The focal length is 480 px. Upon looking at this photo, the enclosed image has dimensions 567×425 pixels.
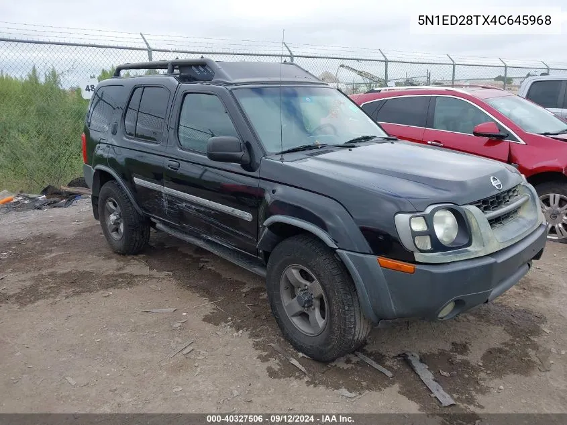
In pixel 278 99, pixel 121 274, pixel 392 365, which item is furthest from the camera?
pixel 121 274

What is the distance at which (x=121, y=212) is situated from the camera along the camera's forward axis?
5160 millimetres

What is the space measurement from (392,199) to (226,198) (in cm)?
147

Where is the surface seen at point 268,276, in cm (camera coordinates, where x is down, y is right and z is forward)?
(46, -11, 350)

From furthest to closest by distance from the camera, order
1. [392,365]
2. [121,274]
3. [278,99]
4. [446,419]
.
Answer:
1. [121,274]
2. [278,99]
3. [392,365]
4. [446,419]

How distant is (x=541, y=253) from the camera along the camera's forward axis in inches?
137

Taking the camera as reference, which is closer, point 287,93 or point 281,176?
point 281,176

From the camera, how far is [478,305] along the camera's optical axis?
116 inches

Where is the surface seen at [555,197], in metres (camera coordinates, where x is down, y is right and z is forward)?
(-0.17, 3.08, 5.45)

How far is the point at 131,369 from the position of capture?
131 inches

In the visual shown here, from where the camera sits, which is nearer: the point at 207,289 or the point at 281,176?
the point at 281,176

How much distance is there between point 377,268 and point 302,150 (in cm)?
125

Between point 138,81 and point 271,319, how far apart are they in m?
2.78

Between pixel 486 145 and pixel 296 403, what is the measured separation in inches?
163

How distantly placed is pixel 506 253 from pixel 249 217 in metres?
1.78

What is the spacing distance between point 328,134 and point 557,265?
9.61 feet

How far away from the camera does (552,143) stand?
214 inches

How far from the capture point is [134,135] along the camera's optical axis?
487cm

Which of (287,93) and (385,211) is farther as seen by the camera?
(287,93)

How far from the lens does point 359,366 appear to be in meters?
3.28

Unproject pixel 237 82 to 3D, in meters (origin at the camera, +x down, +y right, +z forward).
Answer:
(-1.08, -0.38, 4.00)

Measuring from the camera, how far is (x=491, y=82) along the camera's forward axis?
16188 millimetres

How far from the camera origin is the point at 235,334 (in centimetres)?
374
